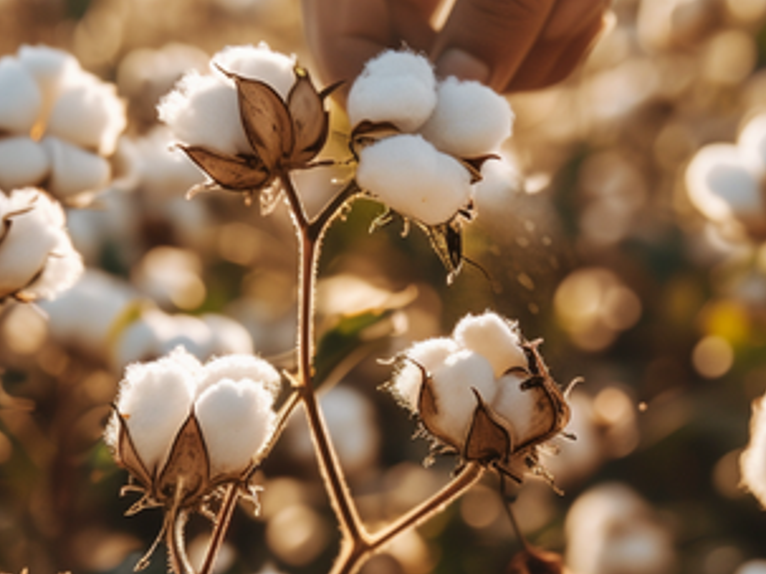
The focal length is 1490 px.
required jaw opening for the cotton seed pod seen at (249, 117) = 5.3 centimeters
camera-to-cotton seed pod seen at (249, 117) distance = 47.7 centimeters
